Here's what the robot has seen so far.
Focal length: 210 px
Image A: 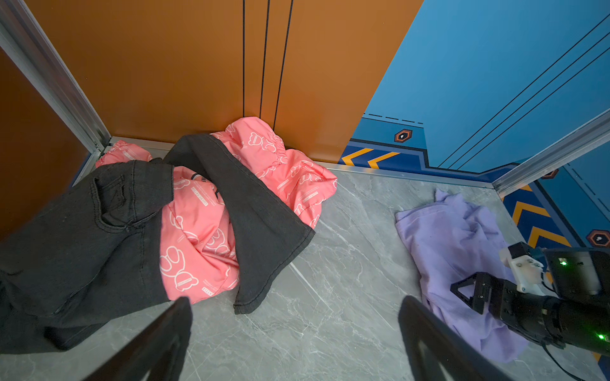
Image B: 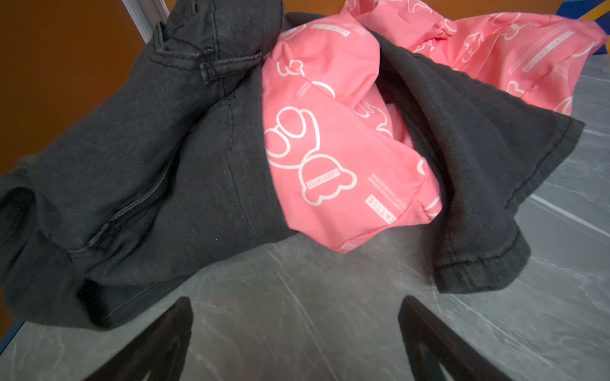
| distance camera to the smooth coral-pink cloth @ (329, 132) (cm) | 13.0 |
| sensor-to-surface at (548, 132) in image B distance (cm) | 18.8 |
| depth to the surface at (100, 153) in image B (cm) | 14.2 |
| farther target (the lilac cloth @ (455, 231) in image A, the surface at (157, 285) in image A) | lilac cloth @ (455, 231) in image A |
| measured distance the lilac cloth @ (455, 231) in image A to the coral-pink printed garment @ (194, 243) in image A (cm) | 63.7 |
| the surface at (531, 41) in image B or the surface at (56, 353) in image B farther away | surface at (531, 41) in image B |
